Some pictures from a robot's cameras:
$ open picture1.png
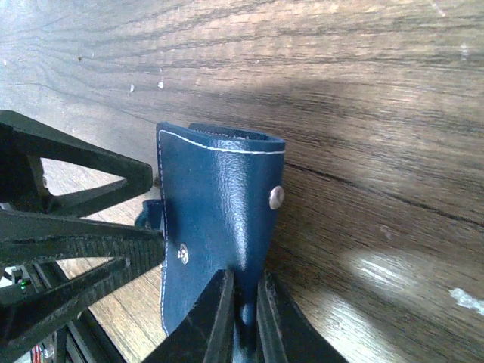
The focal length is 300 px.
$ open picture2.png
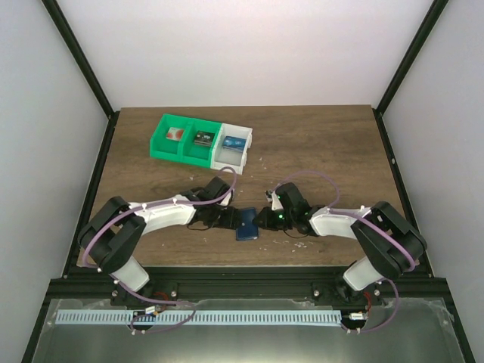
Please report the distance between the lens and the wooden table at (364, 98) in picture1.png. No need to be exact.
9 cm
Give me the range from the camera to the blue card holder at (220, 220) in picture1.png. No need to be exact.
9 cm
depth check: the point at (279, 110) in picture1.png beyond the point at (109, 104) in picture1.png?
No
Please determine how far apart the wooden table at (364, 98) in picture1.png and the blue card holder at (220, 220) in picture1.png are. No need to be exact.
6 cm
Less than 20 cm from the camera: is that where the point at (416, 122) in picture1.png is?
Yes
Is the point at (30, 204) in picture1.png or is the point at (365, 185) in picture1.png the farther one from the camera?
The point at (30, 204) in picture1.png
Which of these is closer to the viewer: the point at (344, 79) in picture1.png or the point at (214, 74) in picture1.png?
The point at (344, 79) in picture1.png
